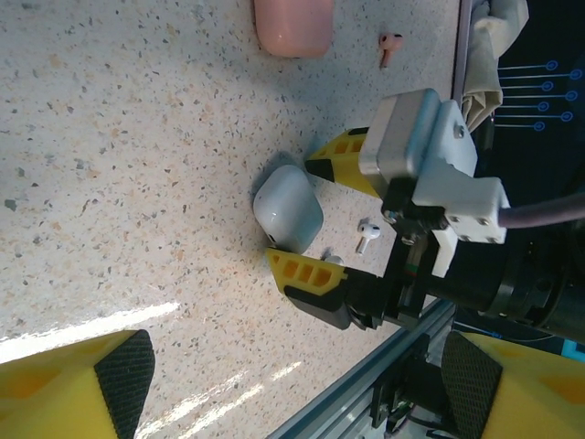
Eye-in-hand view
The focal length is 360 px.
the pink case near (292,22) camera range - 0.193 meters
the point at (335,334) range from camera - 0.342 meters
camera range to the salmon-pink earbud near (392,47) - 0.312 meters
the point at (104,252) camera range - 0.154 meters
farther object (the point at (531,103) | the point at (578,301)) - The point at (531,103)
camera range to the point at (315,120) - 0.258 meters
the point at (573,305) camera depth - 0.168 meters
